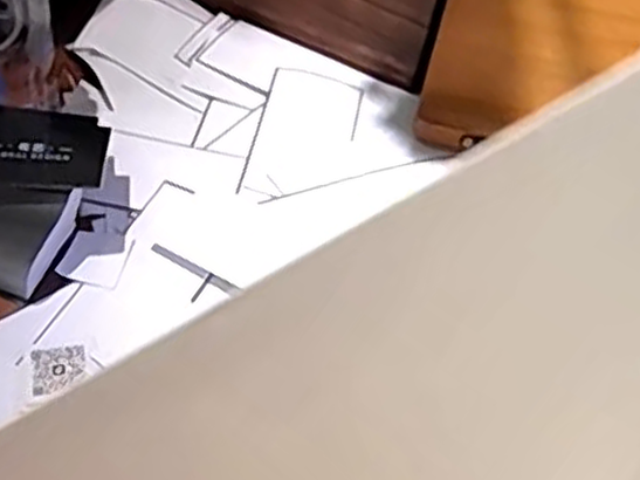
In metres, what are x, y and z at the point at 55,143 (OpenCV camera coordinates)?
(-0.178, -0.065, 0.556)

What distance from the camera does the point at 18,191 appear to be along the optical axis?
53.0 cm

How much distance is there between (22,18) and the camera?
57.7 cm

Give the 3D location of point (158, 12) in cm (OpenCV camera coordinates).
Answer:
(-13.9, -19.0, 72.1)

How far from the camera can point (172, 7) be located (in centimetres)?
72.9

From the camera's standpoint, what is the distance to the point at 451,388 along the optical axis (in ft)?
0.69

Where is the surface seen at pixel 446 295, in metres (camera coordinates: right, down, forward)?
(0.027, 0.013, 0.199)

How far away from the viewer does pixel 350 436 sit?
204 mm

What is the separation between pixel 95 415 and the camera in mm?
181

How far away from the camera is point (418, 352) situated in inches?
7.99

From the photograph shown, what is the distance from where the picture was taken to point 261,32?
0.76 metres

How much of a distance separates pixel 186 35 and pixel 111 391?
0.58 m

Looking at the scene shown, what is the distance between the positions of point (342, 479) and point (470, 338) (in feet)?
0.15

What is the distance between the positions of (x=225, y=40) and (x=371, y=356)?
580 mm

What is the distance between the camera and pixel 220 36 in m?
0.74
